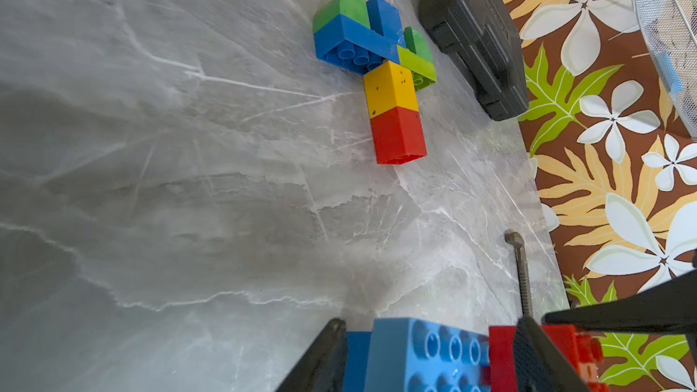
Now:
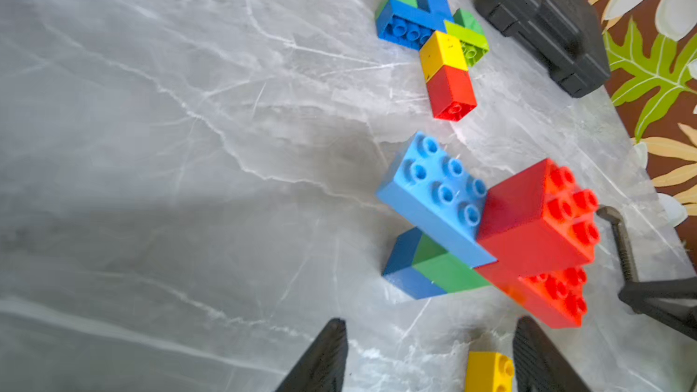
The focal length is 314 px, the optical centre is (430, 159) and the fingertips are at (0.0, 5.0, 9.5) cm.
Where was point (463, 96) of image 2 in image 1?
[414, 145]
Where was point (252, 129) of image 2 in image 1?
[134, 229]
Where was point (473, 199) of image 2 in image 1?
[470, 370]
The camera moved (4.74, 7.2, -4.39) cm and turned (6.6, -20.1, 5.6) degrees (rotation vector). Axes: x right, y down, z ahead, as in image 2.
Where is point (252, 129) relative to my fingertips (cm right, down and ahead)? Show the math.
In image 1: (134, 229)
Lens distortion: small
With the camera's turn undone = (134, 229) rotated by (-6.6, 20.1, -5.6) degrees = (297, 268)
Parallax in y = 268 - 129 = 139 px
Pixels from centre = 268 - 159 = 109 px
Depth = (focal length * move down - pixels from centre * move ahead) / parallax = (314 * 7.2 - 109 * (-4.39)) / 139 = (2260.8 - (-478.51)) / 139 = 2739.31 / 139 = 19.7 cm
Right of the camera = (x - centre x) * depth / focal length = (252 - 430) * 19.7 / 314 = -11.2 cm
Down from the camera = (y - centre y) * depth / focal length = (129 - 159) * 19.7 / 314 = -1.9 cm
From the fingertips = (right, down, depth) - fingertips = (-11.2, -1.9, 19.7) - (0.0, 5.0, 9.5) = (-11.2, -6.9, 10.2) cm
Would closing now pinch that exact spot? no
